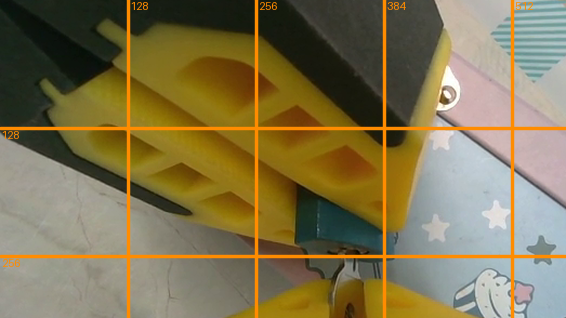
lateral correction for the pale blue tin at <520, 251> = right
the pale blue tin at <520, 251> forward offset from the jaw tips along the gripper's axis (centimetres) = 1.2
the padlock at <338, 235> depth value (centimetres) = 7.8
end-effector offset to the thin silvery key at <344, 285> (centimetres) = left by 0.1; up by 1.0; back by 0.5
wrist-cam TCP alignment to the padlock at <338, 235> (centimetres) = left by 0.2; up by 2.3
